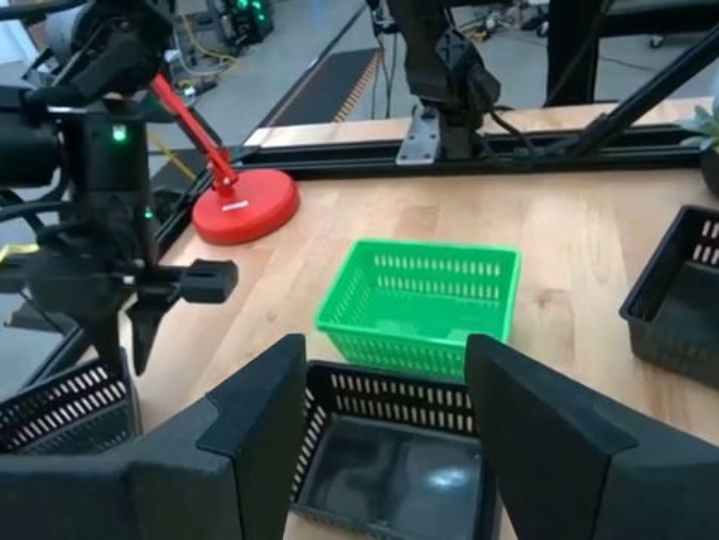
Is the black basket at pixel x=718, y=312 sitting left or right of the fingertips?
right
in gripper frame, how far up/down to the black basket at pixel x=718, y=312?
11.2 centimeters down
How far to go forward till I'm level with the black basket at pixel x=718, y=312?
~27.1 centimeters
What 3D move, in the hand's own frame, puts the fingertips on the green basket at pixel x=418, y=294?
6.7 centimeters to the right, 13.2 centimeters down and 35.9 centimeters forward
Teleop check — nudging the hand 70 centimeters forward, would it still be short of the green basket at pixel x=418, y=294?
no
